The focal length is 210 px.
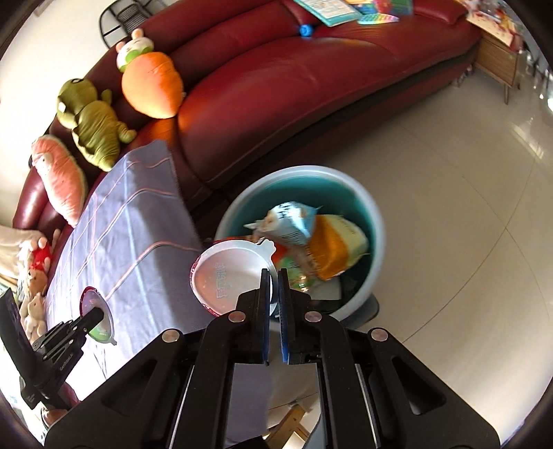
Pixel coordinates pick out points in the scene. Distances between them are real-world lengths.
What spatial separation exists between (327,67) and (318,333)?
1.989 feet

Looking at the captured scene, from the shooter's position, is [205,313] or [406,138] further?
[406,138]

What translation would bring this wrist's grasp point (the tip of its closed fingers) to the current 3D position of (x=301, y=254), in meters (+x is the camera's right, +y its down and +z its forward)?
(0.037, 0.005, 0.151)

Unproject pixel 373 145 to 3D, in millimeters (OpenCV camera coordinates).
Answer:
(416, -322, 772)

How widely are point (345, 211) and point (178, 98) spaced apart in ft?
2.491

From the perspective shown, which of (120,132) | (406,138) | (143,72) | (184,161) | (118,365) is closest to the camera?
(118,365)

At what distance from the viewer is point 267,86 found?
47.1 centimetres

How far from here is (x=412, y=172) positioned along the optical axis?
66.2 centimetres

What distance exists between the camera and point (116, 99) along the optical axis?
0.637 m

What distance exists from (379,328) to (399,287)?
1.982 feet

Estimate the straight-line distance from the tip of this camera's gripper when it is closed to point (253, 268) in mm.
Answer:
18

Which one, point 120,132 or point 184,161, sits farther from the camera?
point 120,132

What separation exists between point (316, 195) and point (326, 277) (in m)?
0.144

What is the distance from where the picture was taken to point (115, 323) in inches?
9.59

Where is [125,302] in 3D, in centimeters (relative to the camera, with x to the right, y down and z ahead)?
(-22.5, 12.1, 25.1)

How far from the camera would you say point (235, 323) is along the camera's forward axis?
7.3cm

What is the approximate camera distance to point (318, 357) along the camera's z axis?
6.4 centimetres

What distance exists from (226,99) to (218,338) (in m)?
0.600

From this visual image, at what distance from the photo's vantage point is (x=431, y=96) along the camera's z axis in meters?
0.753

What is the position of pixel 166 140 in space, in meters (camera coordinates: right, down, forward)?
(-0.328, -0.253, 0.560)

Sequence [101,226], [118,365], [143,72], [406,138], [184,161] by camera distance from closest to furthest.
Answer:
[118,365]
[101,226]
[184,161]
[143,72]
[406,138]

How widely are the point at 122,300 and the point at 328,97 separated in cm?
62.6

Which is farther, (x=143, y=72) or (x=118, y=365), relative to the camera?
(x=143, y=72)

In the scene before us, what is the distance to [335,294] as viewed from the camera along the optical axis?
0.890ft

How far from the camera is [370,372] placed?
5.6 centimetres

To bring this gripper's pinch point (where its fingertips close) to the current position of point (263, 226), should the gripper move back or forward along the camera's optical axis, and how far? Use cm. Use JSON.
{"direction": "forward", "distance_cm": 16.6}

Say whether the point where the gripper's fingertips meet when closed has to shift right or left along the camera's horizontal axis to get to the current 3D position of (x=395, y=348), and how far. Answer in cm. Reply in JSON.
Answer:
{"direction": "right", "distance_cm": 4.1}
